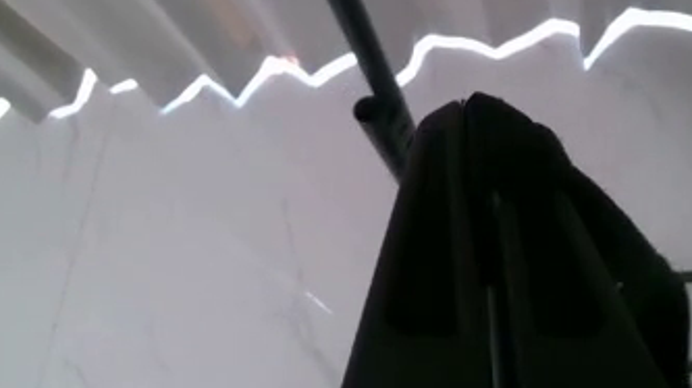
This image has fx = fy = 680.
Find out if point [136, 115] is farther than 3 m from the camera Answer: no
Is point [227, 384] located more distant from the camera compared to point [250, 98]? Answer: no
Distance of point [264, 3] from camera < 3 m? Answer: yes
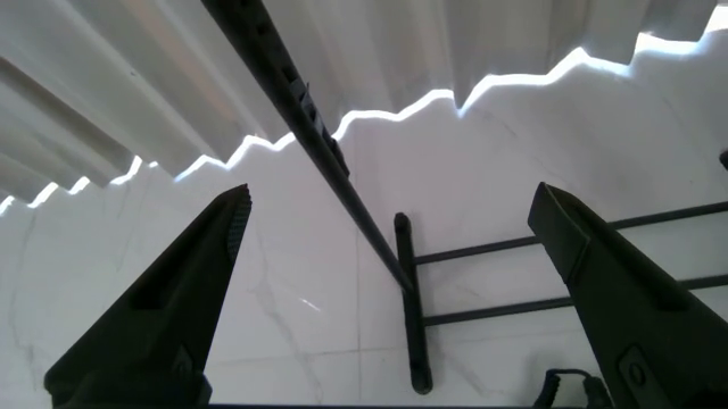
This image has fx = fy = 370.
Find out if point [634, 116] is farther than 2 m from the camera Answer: no
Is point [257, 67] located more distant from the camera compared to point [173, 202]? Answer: no
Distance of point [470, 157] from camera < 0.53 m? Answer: no
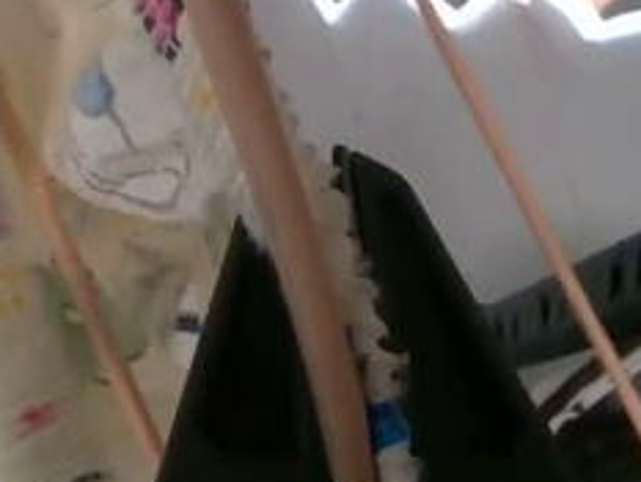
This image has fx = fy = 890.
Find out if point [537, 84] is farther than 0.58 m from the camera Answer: yes
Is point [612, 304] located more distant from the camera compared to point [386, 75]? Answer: no
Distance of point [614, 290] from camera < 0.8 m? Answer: yes
